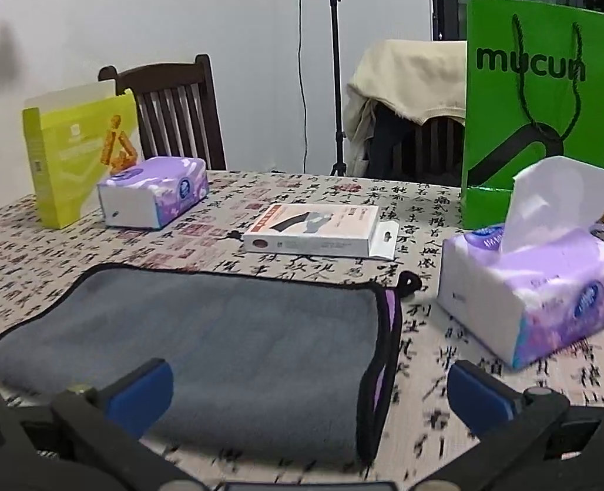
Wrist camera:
Operator: Where along the depth axis is the green bag @ (x=537, y=102), counting from the camera in metres? A rough figure will do. Just the number.
Robot: 0.40
Operator: For the spot at pixel (x=56, y=327) and the spot at pixel (x=149, y=244), which is farther from the camera?
Robot: spot at pixel (x=149, y=244)
Operator: Range to the spot at pixel (x=311, y=36) in metres? A rough figure will do. Just the number.
Robot: 1.63
Operator: How far is the spot at pixel (x=524, y=347) to the green bag @ (x=537, y=102) in metres? A rough figure will do. Just the number.
Robot: 0.29
